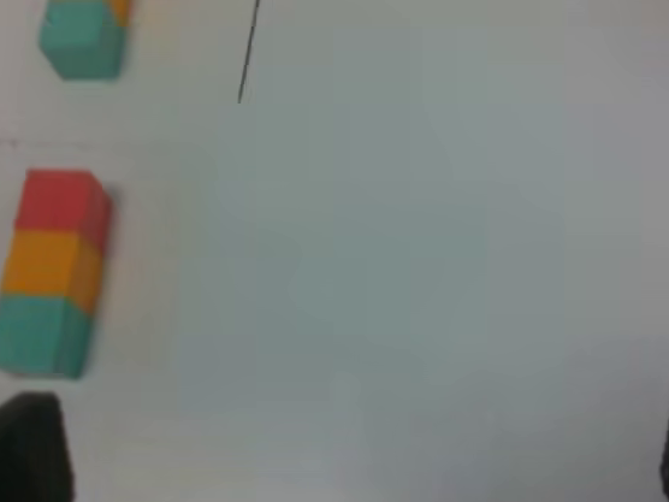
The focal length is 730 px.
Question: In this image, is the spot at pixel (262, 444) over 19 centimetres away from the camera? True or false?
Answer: True.

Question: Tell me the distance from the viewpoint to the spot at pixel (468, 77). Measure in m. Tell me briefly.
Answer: From the lens, the spot at pixel (468, 77) is about 0.479 metres away.

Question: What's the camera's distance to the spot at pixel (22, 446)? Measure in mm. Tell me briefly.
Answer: The distance between the lens and the spot at pixel (22, 446) is 104 millimetres.

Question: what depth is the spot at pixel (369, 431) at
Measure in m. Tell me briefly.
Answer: The spot at pixel (369, 431) appears at a camera distance of 0.403 metres.

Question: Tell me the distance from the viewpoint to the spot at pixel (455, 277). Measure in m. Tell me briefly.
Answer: The distance between the lens and the spot at pixel (455, 277) is 0.433 metres.

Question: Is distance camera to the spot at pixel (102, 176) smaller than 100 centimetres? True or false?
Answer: True.

